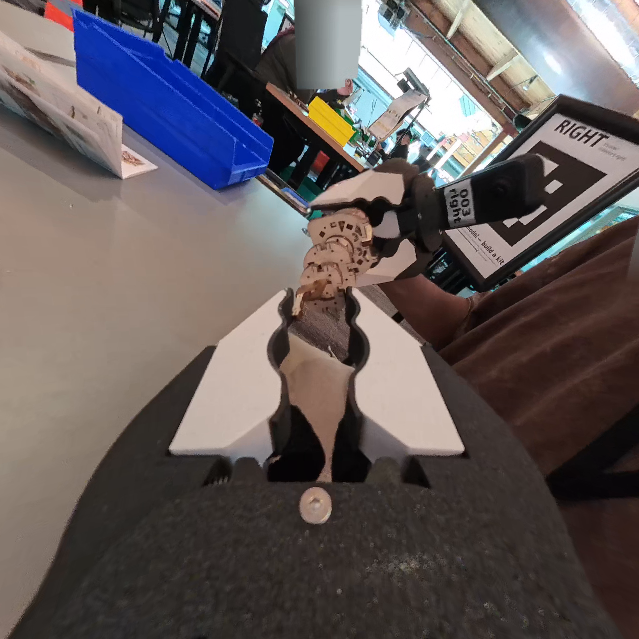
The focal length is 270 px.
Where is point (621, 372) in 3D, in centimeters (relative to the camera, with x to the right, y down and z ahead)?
(25.9, 4.6, 23.0)

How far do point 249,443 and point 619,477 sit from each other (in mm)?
282

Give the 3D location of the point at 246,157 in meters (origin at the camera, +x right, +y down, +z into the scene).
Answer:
(-0.174, -0.383, 0.635)

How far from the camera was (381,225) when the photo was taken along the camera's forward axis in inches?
10.06

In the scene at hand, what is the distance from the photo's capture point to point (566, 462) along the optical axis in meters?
0.224

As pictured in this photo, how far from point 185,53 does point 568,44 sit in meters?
4.378

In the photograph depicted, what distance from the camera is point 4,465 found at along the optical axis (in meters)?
0.149

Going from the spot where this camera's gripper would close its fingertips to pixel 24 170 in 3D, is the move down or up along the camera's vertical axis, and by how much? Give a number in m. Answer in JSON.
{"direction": "up", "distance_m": 0.143}

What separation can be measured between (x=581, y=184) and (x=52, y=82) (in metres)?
0.724

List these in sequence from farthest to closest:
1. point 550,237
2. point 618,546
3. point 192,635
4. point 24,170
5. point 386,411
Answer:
1. point 550,237
2. point 24,170
3. point 618,546
4. point 386,411
5. point 192,635

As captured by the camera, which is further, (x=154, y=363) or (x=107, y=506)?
(x=154, y=363)

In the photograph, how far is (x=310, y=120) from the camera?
4.820 ft

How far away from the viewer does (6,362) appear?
0.583 ft

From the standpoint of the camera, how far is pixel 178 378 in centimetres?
8.1

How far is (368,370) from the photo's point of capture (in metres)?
0.085

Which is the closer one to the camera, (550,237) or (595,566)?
(595,566)

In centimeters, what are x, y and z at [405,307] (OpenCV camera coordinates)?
(12.8, -1.7, 39.6)

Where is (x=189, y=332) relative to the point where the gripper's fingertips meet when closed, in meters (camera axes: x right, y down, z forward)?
(-0.133, 0.028, 0.123)

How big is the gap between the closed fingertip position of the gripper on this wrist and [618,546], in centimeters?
26.7

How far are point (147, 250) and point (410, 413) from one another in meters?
0.348

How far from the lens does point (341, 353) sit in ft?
5.070

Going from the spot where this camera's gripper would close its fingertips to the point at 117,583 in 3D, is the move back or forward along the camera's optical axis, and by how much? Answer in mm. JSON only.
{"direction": "back", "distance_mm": 112}

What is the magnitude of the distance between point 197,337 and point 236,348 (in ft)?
0.679

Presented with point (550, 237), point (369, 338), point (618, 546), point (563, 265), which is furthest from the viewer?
point (550, 237)

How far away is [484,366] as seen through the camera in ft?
1.070

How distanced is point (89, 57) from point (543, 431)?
0.787 meters
